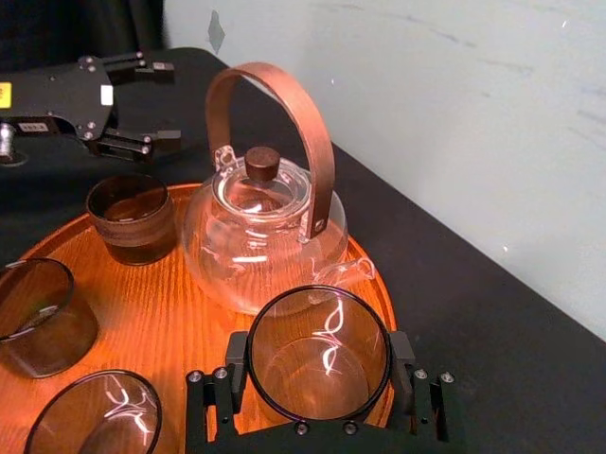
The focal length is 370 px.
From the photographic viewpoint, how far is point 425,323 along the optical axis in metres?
0.33

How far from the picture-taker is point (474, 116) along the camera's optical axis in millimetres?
346

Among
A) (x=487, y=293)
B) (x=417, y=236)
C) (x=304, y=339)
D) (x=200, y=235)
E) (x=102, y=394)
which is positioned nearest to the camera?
(x=304, y=339)

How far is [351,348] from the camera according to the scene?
0.20 m

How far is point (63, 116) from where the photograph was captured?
0.29 meters

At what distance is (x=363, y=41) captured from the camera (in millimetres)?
419

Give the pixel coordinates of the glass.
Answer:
[320,326]

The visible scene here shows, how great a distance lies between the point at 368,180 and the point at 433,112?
12.0 centimetres

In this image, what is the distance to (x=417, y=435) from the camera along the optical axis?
0.449 feet

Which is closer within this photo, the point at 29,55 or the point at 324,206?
the point at 324,206

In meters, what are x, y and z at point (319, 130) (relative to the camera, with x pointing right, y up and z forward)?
(0.008, 0.061, 0.220)

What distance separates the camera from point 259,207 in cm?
27.8

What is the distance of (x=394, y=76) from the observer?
0.40 meters

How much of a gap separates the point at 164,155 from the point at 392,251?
316 millimetres

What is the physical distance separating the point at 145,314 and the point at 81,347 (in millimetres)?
52

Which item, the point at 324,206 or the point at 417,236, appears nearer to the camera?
the point at 324,206

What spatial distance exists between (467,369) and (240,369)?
215 millimetres

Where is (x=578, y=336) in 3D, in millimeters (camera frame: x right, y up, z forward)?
(241, -91, 326)
